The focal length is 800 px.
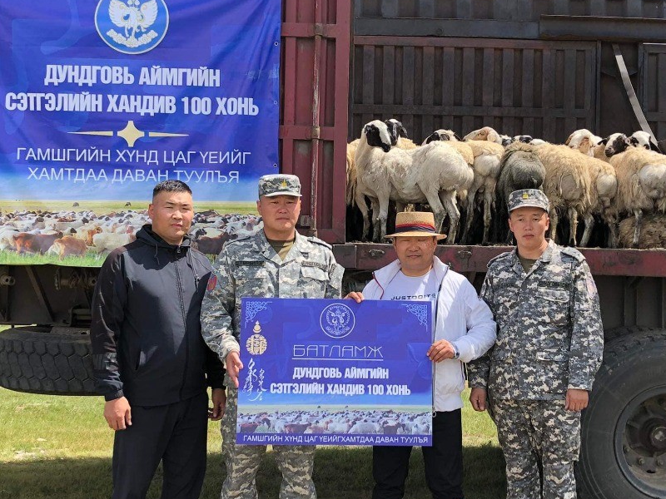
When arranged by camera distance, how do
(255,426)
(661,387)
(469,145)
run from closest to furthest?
(255,426), (661,387), (469,145)

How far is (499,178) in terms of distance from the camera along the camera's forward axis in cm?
606

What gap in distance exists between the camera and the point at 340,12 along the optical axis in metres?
4.88

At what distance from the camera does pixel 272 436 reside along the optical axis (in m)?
3.88

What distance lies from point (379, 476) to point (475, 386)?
0.71 m

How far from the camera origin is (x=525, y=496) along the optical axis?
4.15m

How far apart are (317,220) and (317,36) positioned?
1.14m

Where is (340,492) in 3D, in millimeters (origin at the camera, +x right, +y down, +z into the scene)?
(60, 1823, 6007)

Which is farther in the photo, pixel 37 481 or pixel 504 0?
pixel 504 0

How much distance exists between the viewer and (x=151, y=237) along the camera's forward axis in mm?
4056

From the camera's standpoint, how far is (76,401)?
10165 millimetres

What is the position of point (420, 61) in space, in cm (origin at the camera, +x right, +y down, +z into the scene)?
(90, -194, 811)

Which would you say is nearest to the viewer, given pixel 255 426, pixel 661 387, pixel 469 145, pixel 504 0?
pixel 255 426

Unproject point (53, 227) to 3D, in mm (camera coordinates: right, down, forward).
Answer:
(-1666, -133, 4781)

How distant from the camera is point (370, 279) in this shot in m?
4.95

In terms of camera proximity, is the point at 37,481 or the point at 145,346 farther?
the point at 37,481

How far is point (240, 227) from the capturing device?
4812mm

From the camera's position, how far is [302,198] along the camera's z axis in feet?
16.1

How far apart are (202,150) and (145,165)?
35cm

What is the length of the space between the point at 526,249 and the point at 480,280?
96 cm

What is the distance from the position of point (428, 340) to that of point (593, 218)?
275cm

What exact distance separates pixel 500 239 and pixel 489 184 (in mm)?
538

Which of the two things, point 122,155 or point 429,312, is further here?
point 122,155
